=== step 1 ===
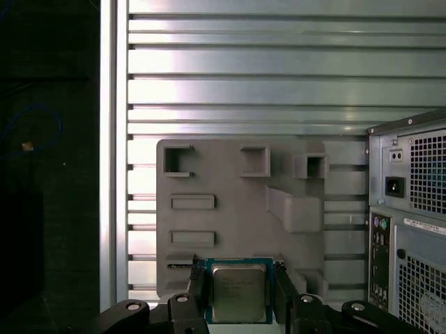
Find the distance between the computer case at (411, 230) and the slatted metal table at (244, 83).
Best guess: 25.5 centimeters.
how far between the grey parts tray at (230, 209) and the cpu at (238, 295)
I'd say 20.9 centimeters.
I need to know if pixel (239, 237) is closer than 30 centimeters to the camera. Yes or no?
No.
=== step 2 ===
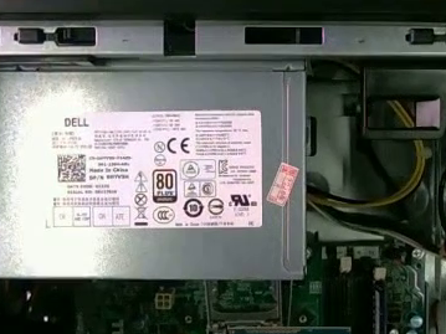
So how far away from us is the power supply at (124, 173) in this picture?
The depth is 18.2 centimeters.
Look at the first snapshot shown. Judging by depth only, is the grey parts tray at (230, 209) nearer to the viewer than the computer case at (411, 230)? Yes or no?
No.
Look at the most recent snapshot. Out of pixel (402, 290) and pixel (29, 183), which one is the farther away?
Probably pixel (402, 290).
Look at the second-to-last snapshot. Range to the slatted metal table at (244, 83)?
It's 36.3 centimeters away.
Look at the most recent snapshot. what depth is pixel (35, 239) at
The depth is 18.5 centimeters.
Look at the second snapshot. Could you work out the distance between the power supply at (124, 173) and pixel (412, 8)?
11.7 centimeters
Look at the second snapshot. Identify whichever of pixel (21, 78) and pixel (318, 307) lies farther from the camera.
The more distant is pixel (318, 307).
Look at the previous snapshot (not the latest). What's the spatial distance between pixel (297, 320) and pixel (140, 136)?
It comes to 31.8 centimeters.
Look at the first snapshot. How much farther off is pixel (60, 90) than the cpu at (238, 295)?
My estimate is 104.0 centimeters.
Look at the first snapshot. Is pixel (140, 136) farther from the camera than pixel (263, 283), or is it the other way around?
Pixel (140, 136) is more distant.
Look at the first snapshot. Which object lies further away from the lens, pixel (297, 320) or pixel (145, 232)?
pixel (145, 232)
